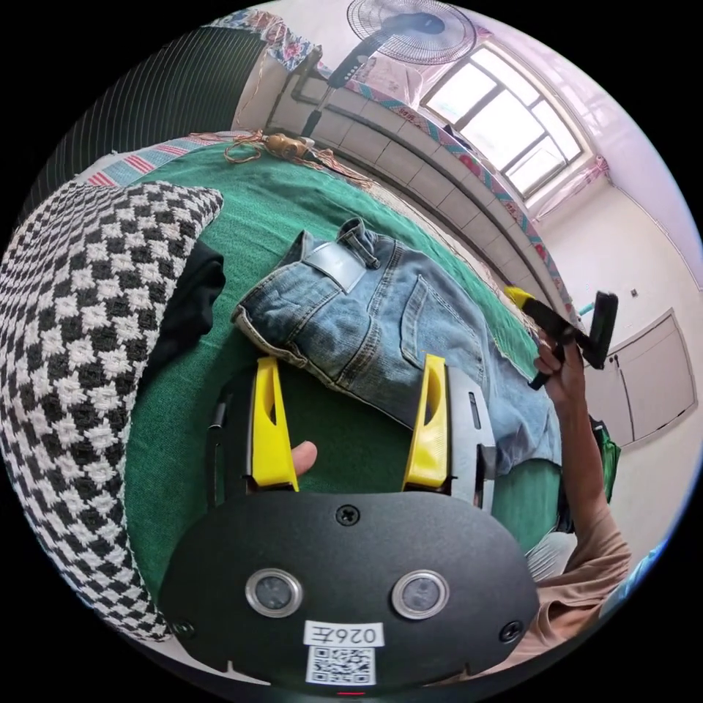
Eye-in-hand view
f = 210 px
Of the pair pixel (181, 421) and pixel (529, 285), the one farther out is pixel (529, 285).
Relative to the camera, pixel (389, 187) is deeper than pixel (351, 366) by 84 cm.
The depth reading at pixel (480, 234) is 113 cm.
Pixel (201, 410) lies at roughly 15 cm from the camera.
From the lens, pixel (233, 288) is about 20 cm away.
